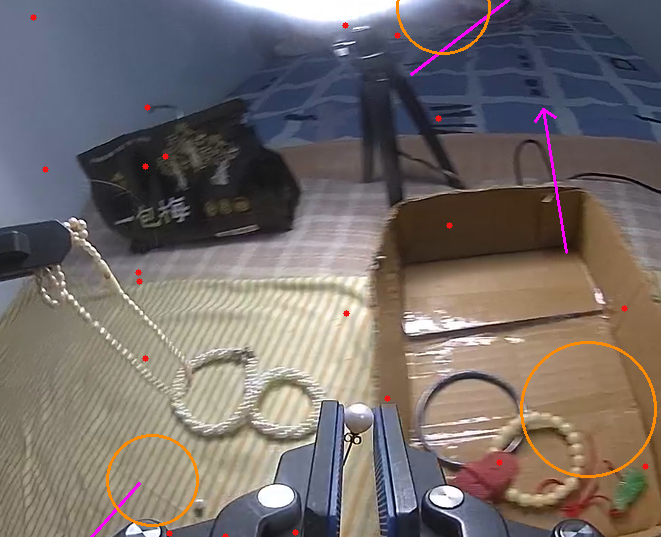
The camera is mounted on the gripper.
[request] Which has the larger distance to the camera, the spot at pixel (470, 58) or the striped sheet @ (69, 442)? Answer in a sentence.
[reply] Checking the spot at pixel (470, 58) against the striped sheet @ (69, 442), the farther from the camera turns out to be the spot at pixel (470, 58).
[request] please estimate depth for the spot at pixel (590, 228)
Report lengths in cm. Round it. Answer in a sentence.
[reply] Looking through the camera, the spot at pixel (590, 228) is about 29 centimeters away.
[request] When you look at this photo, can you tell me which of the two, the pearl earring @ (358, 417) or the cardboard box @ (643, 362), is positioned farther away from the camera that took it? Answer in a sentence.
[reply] For the pearl earring @ (358, 417) versus the cardboard box @ (643, 362), the deeper object is the cardboard box.
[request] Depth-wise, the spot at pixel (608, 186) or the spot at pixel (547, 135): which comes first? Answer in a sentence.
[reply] When the spot at pixel (608, 186) and the spot at pixel (547, 135) are compared by distance to the camera, the closer is the spot at pixel (608, 186).
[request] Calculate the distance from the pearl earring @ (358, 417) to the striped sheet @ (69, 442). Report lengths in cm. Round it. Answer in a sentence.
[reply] The straight-line distance between the pearl earring @ (358, 417) and the striped sheet @ (69, 442) is 33 centimeters.
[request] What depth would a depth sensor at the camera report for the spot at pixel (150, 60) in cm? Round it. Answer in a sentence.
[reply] Seen from the camera, the spot at pixel (150, 60) lies at a depth of 76 centimeters.
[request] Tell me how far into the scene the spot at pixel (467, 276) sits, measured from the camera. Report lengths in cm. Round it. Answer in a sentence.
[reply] The distance between the lens and the spot at pixel (467, 276) is 33 centimeters.
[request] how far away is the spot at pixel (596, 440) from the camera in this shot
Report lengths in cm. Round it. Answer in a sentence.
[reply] Relative to the camera, the spot at pixel (596, 440) sits at a depth of 21 centimeters.
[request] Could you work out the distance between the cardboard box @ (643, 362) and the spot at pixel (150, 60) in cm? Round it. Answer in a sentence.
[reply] Measured point to point, the cardboard box @ (643, 362) and the spot at pixel (150, 60) are 93 centimeters apart.
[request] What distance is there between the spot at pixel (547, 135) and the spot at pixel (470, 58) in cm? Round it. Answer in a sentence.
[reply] The 3D distance between the spot at pixel (547, 135) and the spot at pixel (470, 58) comes to 43 centimeters.
